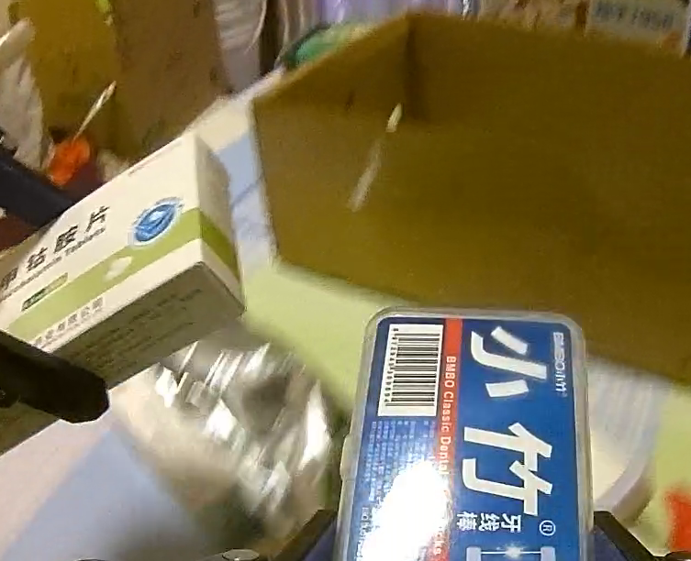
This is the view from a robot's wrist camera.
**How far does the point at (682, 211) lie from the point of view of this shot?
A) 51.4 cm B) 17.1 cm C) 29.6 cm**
C)

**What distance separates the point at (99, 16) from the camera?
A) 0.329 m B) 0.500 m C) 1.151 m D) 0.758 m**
C)

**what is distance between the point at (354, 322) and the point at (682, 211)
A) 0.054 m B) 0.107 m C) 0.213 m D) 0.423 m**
C)

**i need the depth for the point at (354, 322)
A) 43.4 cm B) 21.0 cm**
A)

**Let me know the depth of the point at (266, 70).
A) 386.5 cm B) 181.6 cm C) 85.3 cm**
B)

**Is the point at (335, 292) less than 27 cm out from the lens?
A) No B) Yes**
A)

